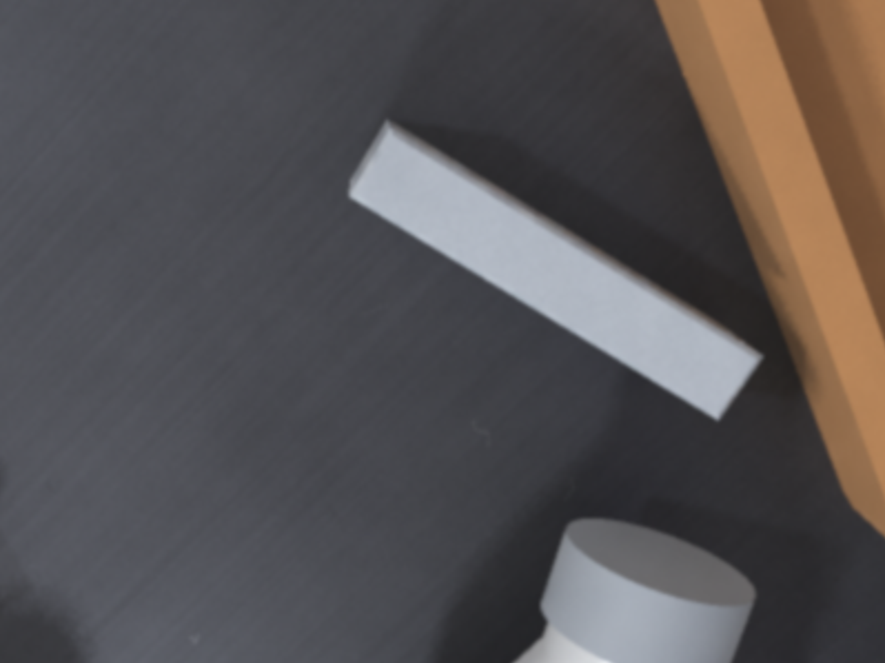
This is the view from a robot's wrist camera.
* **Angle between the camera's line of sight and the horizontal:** 78 deg
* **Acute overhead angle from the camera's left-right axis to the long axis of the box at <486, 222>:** 32 deg
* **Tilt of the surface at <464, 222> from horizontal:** 0 deg
